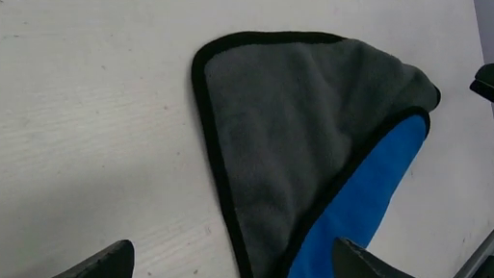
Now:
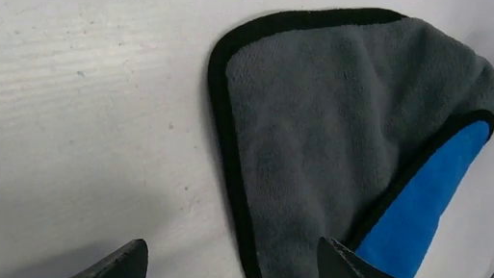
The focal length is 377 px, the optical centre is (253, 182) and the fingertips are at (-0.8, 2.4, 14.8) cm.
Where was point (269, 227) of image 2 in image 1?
[243, 188]
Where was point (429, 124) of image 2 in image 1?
[373, 118]
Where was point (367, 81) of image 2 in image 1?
[316, 84]
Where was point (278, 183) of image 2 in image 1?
[249, 155]
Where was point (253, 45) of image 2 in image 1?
[224, 53]
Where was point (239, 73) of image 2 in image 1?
[214, 72]
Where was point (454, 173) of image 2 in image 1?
[400, 157]
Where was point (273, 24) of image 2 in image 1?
[238, 39]
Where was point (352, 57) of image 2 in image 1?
[303, 65]
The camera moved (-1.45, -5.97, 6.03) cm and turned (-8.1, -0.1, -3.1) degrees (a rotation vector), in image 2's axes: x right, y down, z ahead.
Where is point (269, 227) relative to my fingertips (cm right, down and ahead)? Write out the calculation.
Same point in image 1: (243, 188)
Lens distortion: small
With the camera's turn undone = (243, 188) rotated by (8.1, 0.1, 3.1) degrees = (245, 134)
Shift in y = 134 - 227 = -93 px
Pixels from centre = 134 - 182 = -48 px
Depth = (focal length × move down - pixels from centre × move ahead) / shift = (377 × (-5.97) - (-48) × 6.03) / (-93) = (-2250.69 - (-289.44)) / (-93) = -1961.25 / (-93) = 21.1 cm
Right of the camera = (x - centre x) × depth / focal length = (269 - 253) × 21.1 / 377 = 0.9 cm
Down from the camera = (y - centre y) × depth / focal length = (227 - 182) × 21.1 / 377 = 2.5 cm
From the fingertips = (right, down, depth) - fingertips = (0.9, 2.5, 21.1) - (-0.8, 2.4, 14.8) = (1.7, 0.1, 6.3) cm
Is that point where the fingertips would close? no
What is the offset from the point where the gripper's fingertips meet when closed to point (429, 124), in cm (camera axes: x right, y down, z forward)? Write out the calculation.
Same point in image 1: (373, 118)
Lens distortion: small
With the camera's turn undone = (373, 118) rotated by (8.1, 0.1, 3.1) degrees = (383, 68)
Shift in y = 68 - 124 = -56 px
Pixels from centre = 68 - 182 = -114 px
Depth = (focal length × move down - pixels from centre × move ahead) / shift = (377 × (-5.97) - (-114) × 6.03) / (-56) = (-2250.69 - (-687.42)) / (-56) = -1563.27 / (-56) = 27.9 cm
Right of the camera ≈ 13.2 cm
Down from the camera ≈ -4.3 cm
From the fingertips = (right, down, depth) - fingertips = (13.2, -4.3, 27.9) - (-0.8, 2.4, 14.8) = (14.0, -6.7, 13.1) cm
Is that point where the fingertips would close? no
